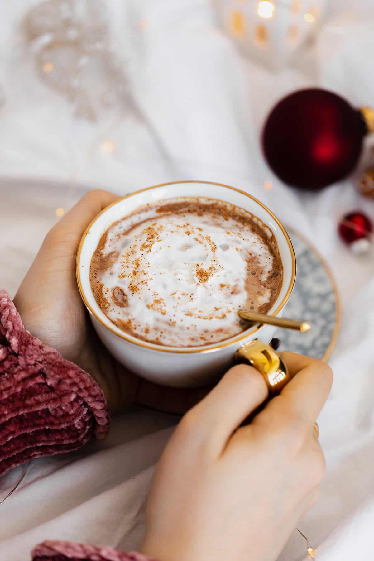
is the white mug at [165, 356] over 5 cm wide
Write 1 for yes and 0 for no.
1

Is the gold rim of mug at [180, 348]'s width under 7 cm? Write 1 for yes and 0 for no.
0

Looking at this photo, is the saucer at [311, 304] or the gold rim of mug at [180, 348] farther from where the picture was taken?
the saucer

Estimate the distance that separates the saucer at [311, 304] and the gold spoon at [275, 321]. In cm, please. No need to be exact.
15 cm

